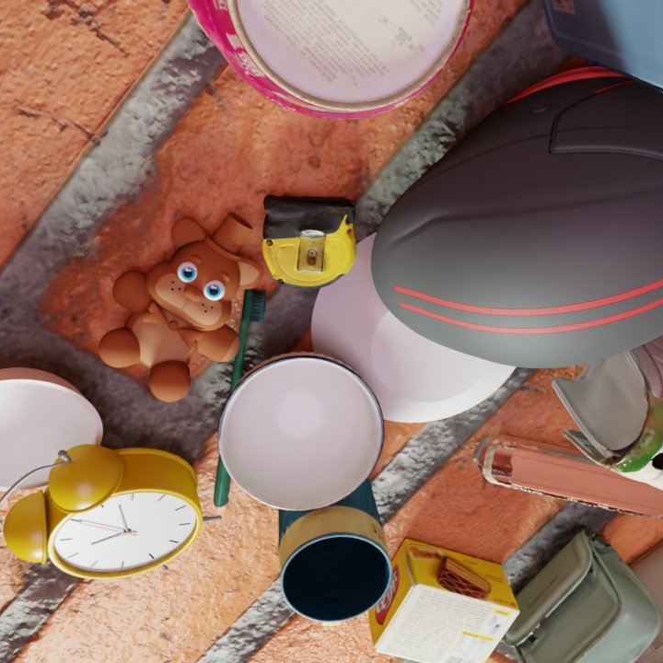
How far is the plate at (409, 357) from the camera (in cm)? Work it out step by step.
Opposite edges: (334, 281), (468, 410)
True size ≈ 14.0 cm
Size in the image = √((468 - 334)² + (410 - 281)²) = 186 px
Focal length ≈ 840 px
Distance from the camera = focal length × true size / size in the image = 840 × 14.0 / 186 = 63.2 cm
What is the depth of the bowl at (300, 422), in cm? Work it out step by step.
Opposite edges: (218, 431), (383, 431)
True size ≈ 12.3 cm
Size in the image = 383 - 218 = 165 px
Distance from the camera = focal length × true size / size in the image = 840 × 12.3 / 165 = 62.6 cm
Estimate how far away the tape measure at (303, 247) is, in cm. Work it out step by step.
Opposite edges: (261, 242), (356, 242)
True size ≈ 6.6 cm
Size in the image = 356 - 261 = 95 px
Distance from the camera = focal length × true size / size in the image = 840 × 6.6 / 95 = 58.4 cm
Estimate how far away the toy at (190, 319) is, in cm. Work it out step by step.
Opposite edges: (107, 364), (251, 225)
True size ≈ 13.6 cm
Size in the image = √((251 - 107)² + (364 - 225)²) = 200 px
Distance from the camera = focal length × true size / size in the image = 840 × 13.6 / 200 = 57.1 cm
